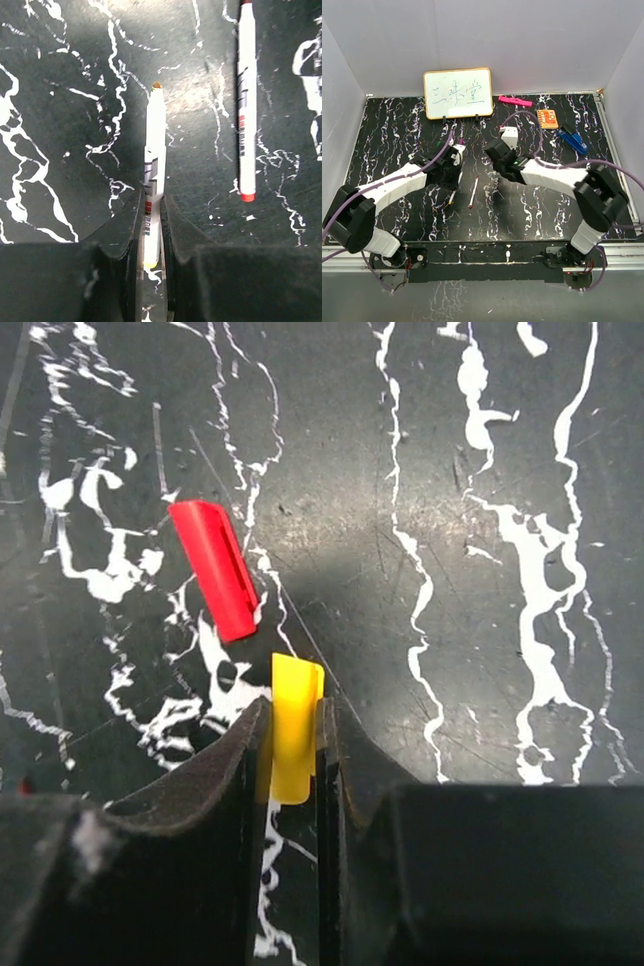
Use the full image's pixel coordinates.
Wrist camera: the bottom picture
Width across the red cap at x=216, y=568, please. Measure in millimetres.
15 millimetres.
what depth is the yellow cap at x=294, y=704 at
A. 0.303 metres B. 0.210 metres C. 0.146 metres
C
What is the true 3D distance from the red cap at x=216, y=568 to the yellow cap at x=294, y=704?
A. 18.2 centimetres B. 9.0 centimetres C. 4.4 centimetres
C
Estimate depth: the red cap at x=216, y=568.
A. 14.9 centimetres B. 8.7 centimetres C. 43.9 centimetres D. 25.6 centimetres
A
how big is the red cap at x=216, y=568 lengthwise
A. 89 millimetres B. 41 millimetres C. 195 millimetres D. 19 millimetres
B
